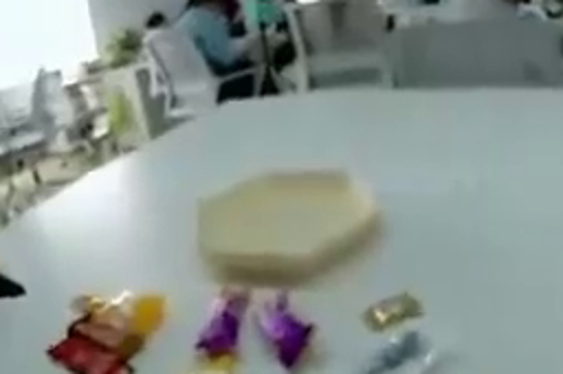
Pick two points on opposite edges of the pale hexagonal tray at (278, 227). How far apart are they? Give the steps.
Actual size ~ 19.7 cm
Edge pixels: (198, 232), (376, 222)
Apparent size = sqrt((376 - 198)**2 + (232 - 222)**2) = 178 px
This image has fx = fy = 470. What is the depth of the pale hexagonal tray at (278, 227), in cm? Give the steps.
Depth = focal length * actual size / apparent size = 470 * 19.7 / 178 = 52.0 cm
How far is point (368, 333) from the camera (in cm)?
35.2
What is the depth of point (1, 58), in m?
3.811
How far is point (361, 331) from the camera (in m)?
0.355
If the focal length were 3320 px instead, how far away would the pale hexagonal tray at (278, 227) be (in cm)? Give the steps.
Depth = focal length * actual size / apparent size = 3320 * 19.7 / 178 = 367.4 cm
